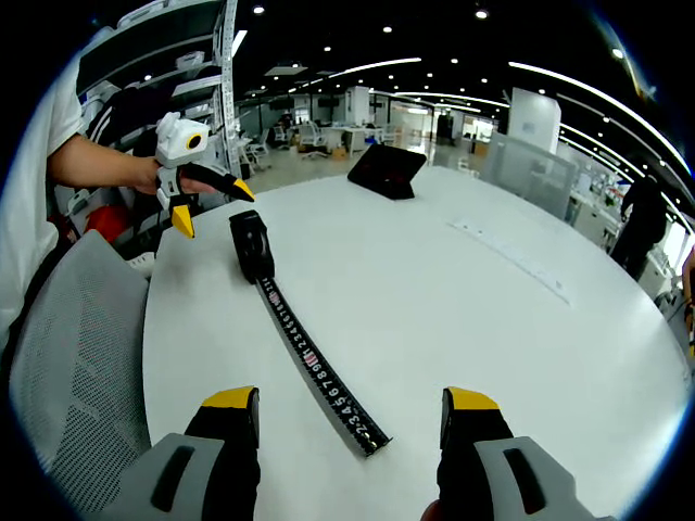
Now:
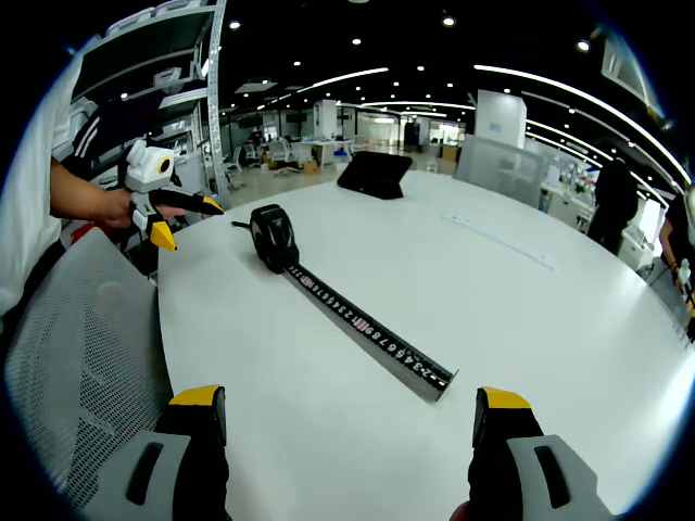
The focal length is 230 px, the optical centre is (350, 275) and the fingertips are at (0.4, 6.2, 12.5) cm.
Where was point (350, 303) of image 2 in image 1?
[305, 332]
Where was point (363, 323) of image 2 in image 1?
[312, 358]
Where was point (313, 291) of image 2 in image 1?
[277, 310]
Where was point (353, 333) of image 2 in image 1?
[301, 367]
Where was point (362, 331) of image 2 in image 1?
[309, 367]
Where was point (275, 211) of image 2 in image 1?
[253, 218]
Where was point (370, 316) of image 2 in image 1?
[320, 352]
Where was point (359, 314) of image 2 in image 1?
[312, 347]
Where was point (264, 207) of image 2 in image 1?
[244, 213]
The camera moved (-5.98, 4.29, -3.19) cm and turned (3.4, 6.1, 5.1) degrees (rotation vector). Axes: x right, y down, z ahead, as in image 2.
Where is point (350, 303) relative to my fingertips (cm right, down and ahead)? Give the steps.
Same point in image 1: (305, 332)
Lens distortion: small
Without the rotation = (305, 332) rotated by (-3.4, -6.1, -5.1) degrees = (284, 354)
Disparity in x = 284 − 350 = -66 px
Pixels from centre = 284 − 350 = -66 px
Depth = (focal length × move right − pixels from centre × move ahead) ÷ disparity = (230 × (-5.98) − (-66) × (-3.19)) ÷ (-66) = (-1375.4 − 210.54) ÷ (-66) = -1585.94 ÷ (-66) = 24.0 cm
Right of the camera = (x − centre x) × depth ÷ focal length = (350 − 350) × 24.0 ÷ 230 = 0.0 cm
Down from the camera = (y − centre y) × depth ÷ focal length = (303 − 275) × 24.0 ÷ 230 = 2.9 cm
Offset = (right, down, depth) − fingertips = (0.0, 2.9, 24.0) − (0.4, 6.2, 12.5) = (-0.4, -3.3, 11.5) cm
Is that point where the fingertips would close? no
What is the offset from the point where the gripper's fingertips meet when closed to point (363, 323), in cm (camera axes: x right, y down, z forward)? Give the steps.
Same point in image 1: (312, 358)
Lens distortion: small
Without the rotation = (312, 358) rotated by (-3.4, -6.1, -5.1) degrees = (294, 380)
Disparity in x = 294 − 363 = -69 px
Pixels from centre = 294 − 350 = -56 px
Depth = (focal length × move right − pixels from centre × move ahead) ÷ disparity = (230 × (-5.98) − (-56) × (-3.19)) ÷ (-69) = (-1375.4 − 178.64) ÷ (-69) = -1554.04 ÷ (-69) = 22.5 cm
Right of the camera = (x − centre x) × depth ÷ focal length = (363 − 350) × 22.5 ÷ 230 = 1.3 cm
Down from the camera = (y − centre y) × depth ÷ focal length = (323 − 275) × 22.5 ÷ 230 = 4.7 cm
Offset = (right, down, depth) − fingertips = (1.3, 4.7, 22.5) − (0.4, 6.2, 12.5) = (0.9, -1.5, 10.0) cm
Is that point where the fingertips would close? no
